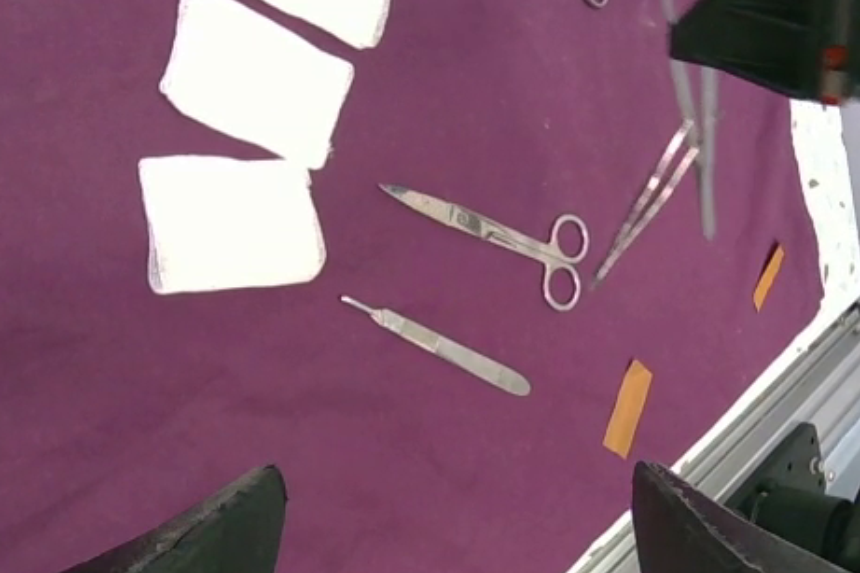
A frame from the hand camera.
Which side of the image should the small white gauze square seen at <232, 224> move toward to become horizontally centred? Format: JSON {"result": "right"}
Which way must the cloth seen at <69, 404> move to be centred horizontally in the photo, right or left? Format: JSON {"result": "right"}
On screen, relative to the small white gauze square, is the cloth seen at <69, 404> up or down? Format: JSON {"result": "down"}
